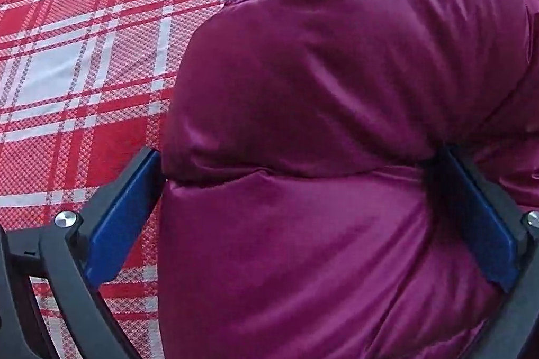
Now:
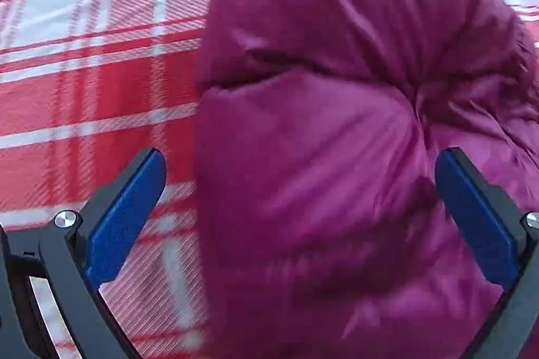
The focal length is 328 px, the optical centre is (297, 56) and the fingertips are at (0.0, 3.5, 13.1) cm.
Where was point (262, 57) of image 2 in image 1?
[214, 156]
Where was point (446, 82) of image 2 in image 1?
[502, 143]
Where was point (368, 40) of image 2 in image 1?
[360, 120]
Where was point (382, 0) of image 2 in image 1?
[384, 57]
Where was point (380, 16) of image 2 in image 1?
[383, 80]
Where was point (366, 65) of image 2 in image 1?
[361, 152]
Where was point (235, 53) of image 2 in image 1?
[185, 148]
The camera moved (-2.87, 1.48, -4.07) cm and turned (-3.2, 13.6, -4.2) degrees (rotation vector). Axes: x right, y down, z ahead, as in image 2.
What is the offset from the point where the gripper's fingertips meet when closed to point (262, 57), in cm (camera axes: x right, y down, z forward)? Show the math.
In image 1: (214, 156)
Lens distortion: small
Corrected for the turn = (214, 156) rotated by (3.2, -13.6, 4.2) degrees = (119, 135)
Parallax in x = 119 - 262 = -143 px
Pixels from centre = 119 - 297 = -178 px
Depth = (focal length * move right - pixels from centre * move ahead) / parallax = (328 * (-2.87) - (-178) * (-4.07)) / (-143) = (-941.36 - 724.46) / (-143) = -1665.82 / (-143) = 11.6 cm
Right of the camera = (x - centre x) * depth / focal length = (262 - 297) * 11.6 / 328 = -1.2 cm
Down from the camera = (y - centre y) * depth / focal length = (57 - 56) * 11.6 / 328 = 0.0 cm
From the fingertips = (right, down, depth) - fingertips = (-1.2, 0.0, 11.6) - (0.0, 3.5, 13.1) = (-1.2, -3.5, -1.5) cm
If I closed now, would that point be between the fingertips? no
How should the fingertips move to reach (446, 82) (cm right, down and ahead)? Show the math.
In image 1: (502, 143)
Lens distortion: too large to triangulate
Estimated depth ~ 14.1 cm
Right of the camera ~ 6.9 cm
Down from the camera ~ 1.2 cm
From the fingertips = (right, down, depth) - fingertips = (6.9, 1.2, 14.1) - (0.0, 3.5, 13.1) = (6.9, -2.3, 1.0) cm
If I closed now, would that point be between the fingertips? no
